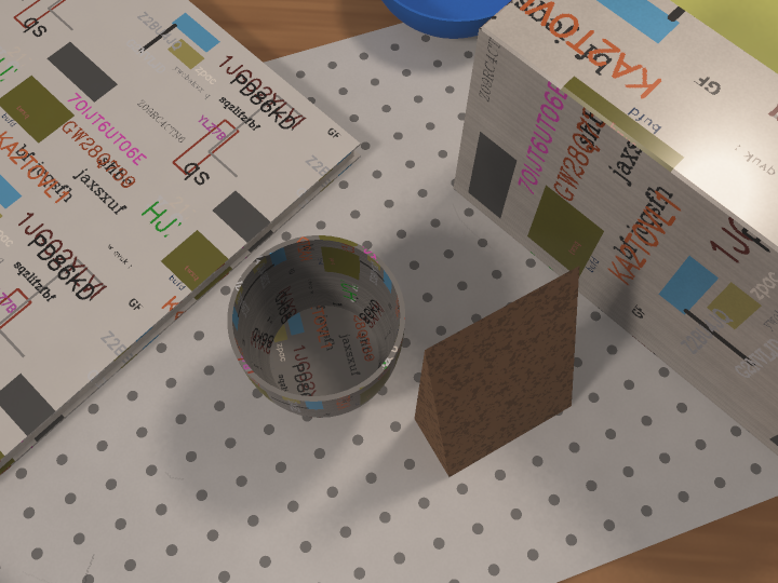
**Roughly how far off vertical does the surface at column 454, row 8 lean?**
about 90 deg

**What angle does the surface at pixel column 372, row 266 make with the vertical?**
about 2 deg

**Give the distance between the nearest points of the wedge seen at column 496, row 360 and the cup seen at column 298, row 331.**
about 1.0 centimetres

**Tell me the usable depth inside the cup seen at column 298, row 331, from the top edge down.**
about 3.8 centimetres

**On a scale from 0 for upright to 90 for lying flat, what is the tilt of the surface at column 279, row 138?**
about 90 deg

